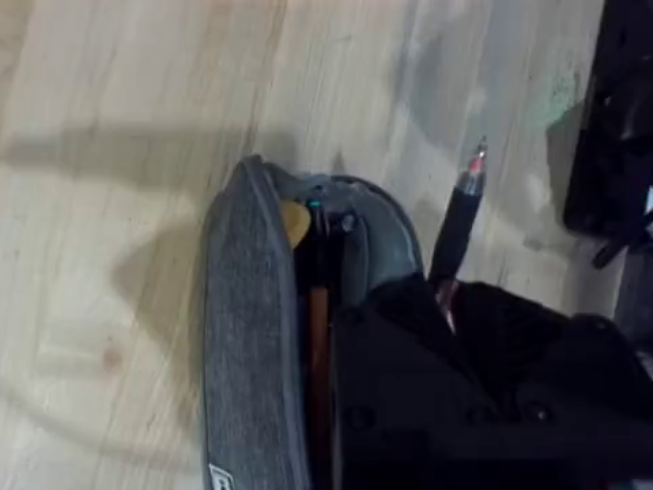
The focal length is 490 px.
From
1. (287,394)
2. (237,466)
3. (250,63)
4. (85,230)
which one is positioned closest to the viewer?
(287,394)

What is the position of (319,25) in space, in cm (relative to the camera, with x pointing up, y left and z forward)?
(14.4, 0.5, 32.7)

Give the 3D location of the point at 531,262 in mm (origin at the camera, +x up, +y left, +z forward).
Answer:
(-13, -155, 377)

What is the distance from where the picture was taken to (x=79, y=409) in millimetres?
283

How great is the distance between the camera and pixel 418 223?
348 mm

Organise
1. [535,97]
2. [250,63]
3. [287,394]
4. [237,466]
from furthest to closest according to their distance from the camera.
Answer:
[535,97], [250,63], [237,466], [287,394]

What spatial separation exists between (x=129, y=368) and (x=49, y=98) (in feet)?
0.527

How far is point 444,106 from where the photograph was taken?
1.163 feet

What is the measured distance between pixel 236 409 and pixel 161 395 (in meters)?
0.069

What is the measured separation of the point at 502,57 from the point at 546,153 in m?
0.079

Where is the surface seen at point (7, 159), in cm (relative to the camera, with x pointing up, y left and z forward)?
(4.7, 17.6, 27.2)

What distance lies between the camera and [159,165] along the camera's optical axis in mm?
296

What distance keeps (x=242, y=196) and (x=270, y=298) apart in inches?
2.08

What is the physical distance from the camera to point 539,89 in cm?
37.9

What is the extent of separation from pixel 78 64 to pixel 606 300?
0.411 metres

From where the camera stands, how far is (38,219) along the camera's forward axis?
27.7 centimetres

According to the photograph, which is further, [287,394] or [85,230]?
[85,230]

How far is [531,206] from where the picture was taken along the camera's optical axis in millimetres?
377

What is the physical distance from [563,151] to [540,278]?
0.327 ft

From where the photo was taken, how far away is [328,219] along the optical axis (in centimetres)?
29.7

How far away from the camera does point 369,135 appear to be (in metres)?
0.337

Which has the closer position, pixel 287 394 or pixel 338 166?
pixel 287 394
